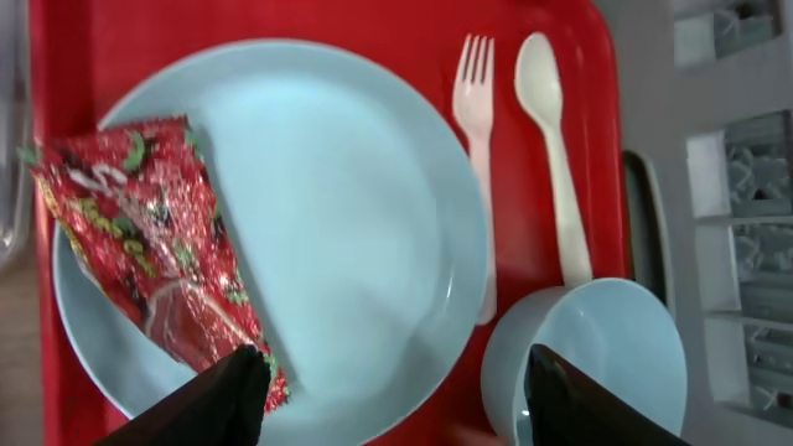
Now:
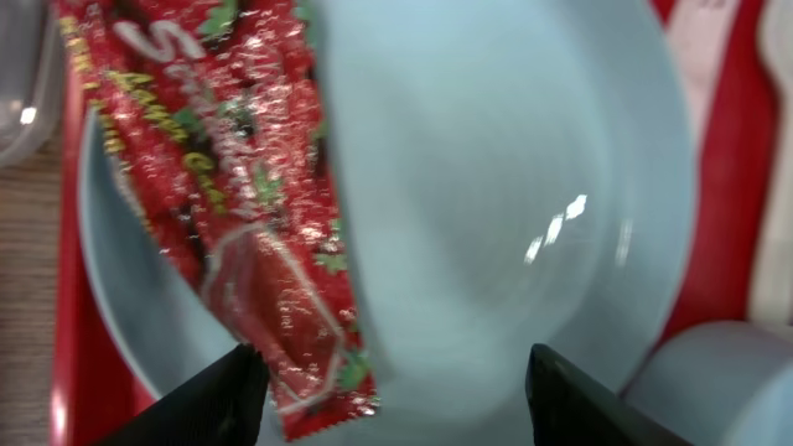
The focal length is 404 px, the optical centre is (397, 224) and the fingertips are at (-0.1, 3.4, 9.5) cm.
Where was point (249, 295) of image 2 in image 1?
[181, 328]
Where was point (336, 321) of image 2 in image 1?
[248, 337]
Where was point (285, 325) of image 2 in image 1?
[211, 345]
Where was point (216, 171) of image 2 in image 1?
[146, 251]
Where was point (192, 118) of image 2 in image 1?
[126, 220]
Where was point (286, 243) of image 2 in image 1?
[204, 290]
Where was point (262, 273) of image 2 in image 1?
[188, 312]
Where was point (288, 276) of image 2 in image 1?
[208, 312]
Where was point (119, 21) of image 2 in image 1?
[70, 170]
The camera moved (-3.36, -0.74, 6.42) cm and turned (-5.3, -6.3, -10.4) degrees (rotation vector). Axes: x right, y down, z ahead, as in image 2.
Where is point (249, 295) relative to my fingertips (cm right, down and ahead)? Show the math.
Match in image 1: (181, 328)
Lens distortion: small
Corrected for the turn = (181, 328) rotated by (5.3, 6.3, 10.4) degrees = (227, 251)
Shift in y = 251 - 295 = -44 px
Pixels from centre = 251 - 224 = 27 px
Depth = (focal length · move down - pixels from centre · move ahead) / shift = (404 · (-0.74) - 27 · 6.42) / (-44) = (-298.96 - 173.34) / (-44) = -472.3 / (-44) = 10.7 cm
Right of the camera = (x - centre x) · depth / focal length = (249 - 397) · 10.7 / 404 = -3.9 cm
Down from the camera = (y - centre y) · depth / focal length = (295 - 224) · 10.7 / 404 = 1.9 cm
Offset = (right, down, depth) - fingertips = (-3.9, 1.9, 10.7) - (-0.1, 3.4, 9.5) = (-3.8, -1.5, 1.2) cm
Would the fingertips close on that exact spot? no
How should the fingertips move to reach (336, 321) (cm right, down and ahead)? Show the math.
Match in image 1: (248, 337)
Lens distortion: small
Corrected for the turn = (248, 337) rotated by (5.3, 6.3, 10.4) degrees = (285, 271)
Shift in x = 285 - 336 = -51 px
Pixels from centre = 285 - 397 = -112 px
Depth = (focal length · move right - pixels from centre · move ahead) / shift = (404 · (-3.36) - (-112) · 6.42) / (-51) = (-1357.44 - (-719.04)) / (-51) = -638.4 / (-51) = 12.5 cm
Right of the camera = (x - centre x) · depth / focal length = (336 - 397) · 12.5 / 404 = -1.9 cm
Down from the camera = (y - centre y) · depth / focal length = (321 - 224) · 12.5 / 404 = 3.0 cm
Offset = (right, down, depth) - fingertips = (-1.9, 3.0, 12.5) - (-0.1, 3.4, 9.5) = (-1.8, -0.4, 3.0) cm
Would the fingertips close on that exact spot? no
